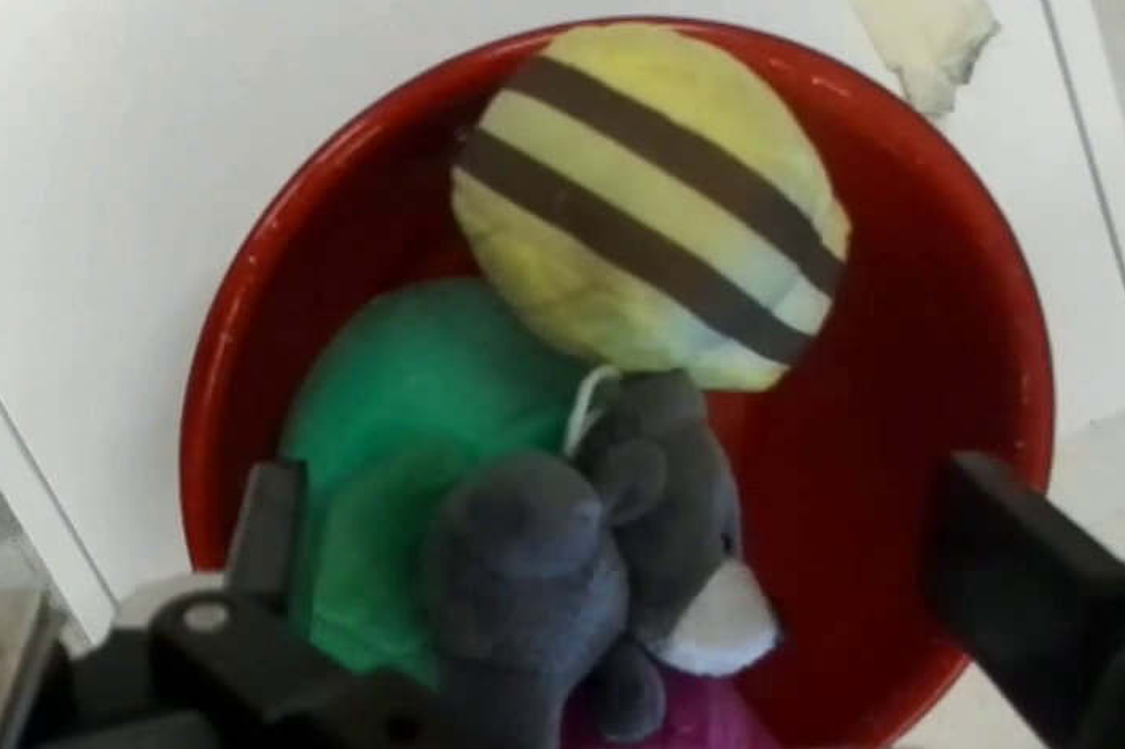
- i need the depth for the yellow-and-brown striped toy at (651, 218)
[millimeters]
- 156 millimeters
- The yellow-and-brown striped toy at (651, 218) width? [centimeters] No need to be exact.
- 5 centimeters
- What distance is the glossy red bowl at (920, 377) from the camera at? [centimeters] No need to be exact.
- 23 centimeters
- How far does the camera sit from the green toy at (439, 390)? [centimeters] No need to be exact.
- 20 centimeters
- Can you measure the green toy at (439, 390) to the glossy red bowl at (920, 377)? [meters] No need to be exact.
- 0.10 meters
